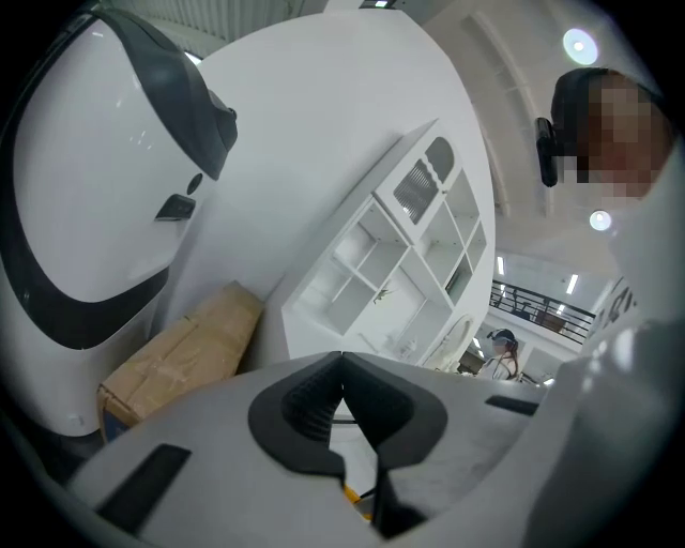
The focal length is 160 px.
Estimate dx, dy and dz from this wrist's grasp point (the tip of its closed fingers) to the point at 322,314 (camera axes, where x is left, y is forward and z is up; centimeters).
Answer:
(9.9, 66.2, -14.2)

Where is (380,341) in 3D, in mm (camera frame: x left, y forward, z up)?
(-284, 1110, -496)

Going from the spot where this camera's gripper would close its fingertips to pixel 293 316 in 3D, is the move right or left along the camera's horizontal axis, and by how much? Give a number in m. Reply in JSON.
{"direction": "left", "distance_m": 0.166}

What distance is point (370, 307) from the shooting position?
3.216 ft

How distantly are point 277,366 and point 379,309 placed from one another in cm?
99.1

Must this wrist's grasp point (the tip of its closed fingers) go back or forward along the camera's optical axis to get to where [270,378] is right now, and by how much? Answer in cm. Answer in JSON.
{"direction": "back", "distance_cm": 3.8}

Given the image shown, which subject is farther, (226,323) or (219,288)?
(219,288)

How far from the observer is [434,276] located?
2.642 feet

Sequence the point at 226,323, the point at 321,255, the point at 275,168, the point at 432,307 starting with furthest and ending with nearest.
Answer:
the point at 432,307 → the point at 275,168 → the point at 321,255 → the point at 226,323

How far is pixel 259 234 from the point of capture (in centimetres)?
64.0

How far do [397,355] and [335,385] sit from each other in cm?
110.6

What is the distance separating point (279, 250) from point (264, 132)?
0.545 metres

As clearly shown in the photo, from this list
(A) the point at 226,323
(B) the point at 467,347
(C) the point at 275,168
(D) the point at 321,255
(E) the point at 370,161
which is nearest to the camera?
(A) the point at 226,323

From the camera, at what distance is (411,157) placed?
55.4 cm

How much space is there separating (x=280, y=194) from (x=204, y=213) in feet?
1.093

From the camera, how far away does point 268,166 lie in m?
0.582

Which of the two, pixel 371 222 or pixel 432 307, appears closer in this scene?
pixel 371 222

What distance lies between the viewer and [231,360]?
273 mm

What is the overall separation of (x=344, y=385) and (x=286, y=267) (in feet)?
2.217

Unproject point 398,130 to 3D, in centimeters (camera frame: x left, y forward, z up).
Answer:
(-35.0, 76.5, 88.2)

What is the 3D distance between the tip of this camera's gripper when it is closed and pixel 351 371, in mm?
19

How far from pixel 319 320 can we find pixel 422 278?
0.667 m

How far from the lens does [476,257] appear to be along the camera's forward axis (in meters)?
1.044

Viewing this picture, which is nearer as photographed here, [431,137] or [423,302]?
[431,137]

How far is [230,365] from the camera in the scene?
0.853 feet

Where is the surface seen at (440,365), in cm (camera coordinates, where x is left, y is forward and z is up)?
(-125.2, 170.2, -116.0)

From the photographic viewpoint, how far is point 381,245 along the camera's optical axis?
0.831 m
